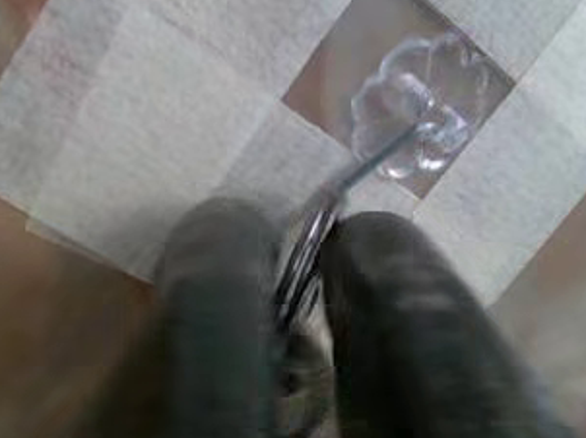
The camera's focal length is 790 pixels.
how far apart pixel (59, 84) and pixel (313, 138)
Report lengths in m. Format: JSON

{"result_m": 0.039}

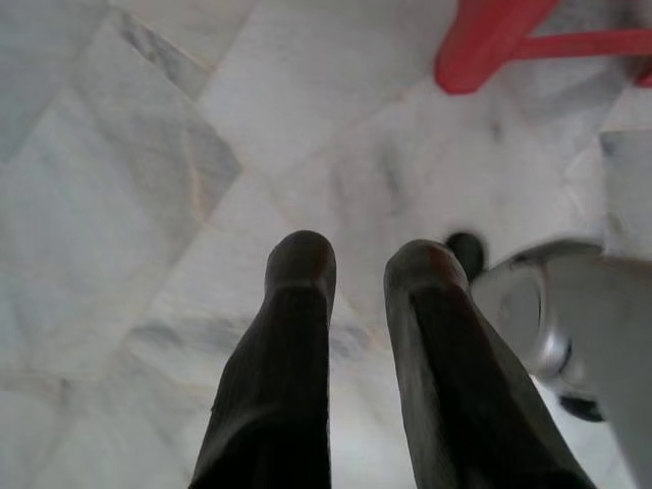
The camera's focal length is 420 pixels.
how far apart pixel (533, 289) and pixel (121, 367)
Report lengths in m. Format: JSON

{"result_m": 0.667}

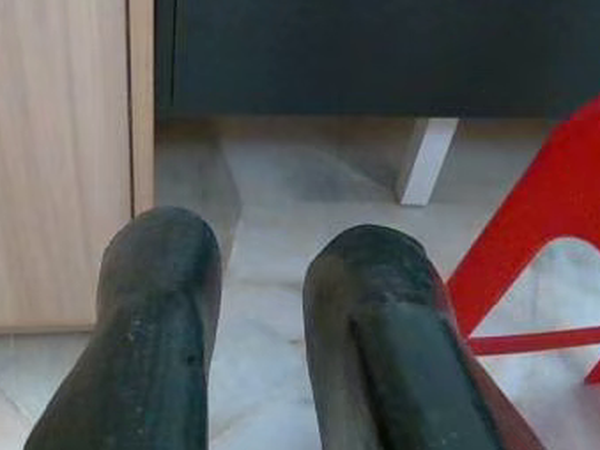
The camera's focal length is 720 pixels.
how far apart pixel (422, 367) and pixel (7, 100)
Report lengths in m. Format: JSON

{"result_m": 0.485}

